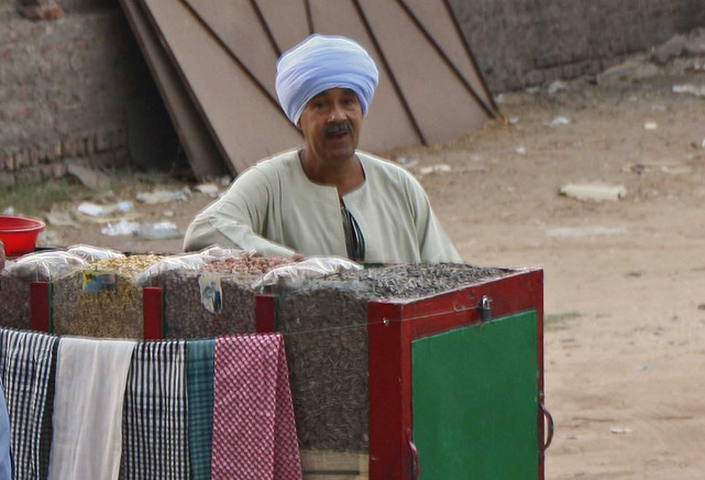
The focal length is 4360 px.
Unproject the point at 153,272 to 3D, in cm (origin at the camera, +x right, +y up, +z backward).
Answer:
(-39, -6, -848)

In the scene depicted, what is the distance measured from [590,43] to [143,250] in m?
9.94

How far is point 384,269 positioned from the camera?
28.3ft

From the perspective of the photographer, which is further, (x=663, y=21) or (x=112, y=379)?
(x=663, y=21)

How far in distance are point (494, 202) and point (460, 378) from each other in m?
18.0

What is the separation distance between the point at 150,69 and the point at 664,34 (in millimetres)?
8619

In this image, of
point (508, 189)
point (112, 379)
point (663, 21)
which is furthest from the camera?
point (663, 21)

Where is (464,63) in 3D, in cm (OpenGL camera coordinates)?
(78, 122, -3023)

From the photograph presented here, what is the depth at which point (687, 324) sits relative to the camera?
1957 cm

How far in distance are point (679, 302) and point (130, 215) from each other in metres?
5.82

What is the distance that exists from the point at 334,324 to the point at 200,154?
19.1m

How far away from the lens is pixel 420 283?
8.34 metres

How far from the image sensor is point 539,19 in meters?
32.6

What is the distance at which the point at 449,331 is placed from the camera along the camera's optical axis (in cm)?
817

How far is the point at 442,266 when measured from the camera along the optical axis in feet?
28.6

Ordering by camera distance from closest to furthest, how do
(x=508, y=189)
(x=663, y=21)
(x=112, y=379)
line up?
1. (x=112, y=379)
2. (x=508, y=189)
3. (x=663, y=21)

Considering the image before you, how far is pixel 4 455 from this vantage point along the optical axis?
26.3 feet

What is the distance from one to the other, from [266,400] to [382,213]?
150 centimetres

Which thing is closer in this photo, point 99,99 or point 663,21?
point 99,99

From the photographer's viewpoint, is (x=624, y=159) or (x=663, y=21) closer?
(x=624, y=159)

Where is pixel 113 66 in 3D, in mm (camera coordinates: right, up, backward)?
(-1495, 1084, -27344)

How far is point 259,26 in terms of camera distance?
27702 millimetres

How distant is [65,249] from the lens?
29.4ft
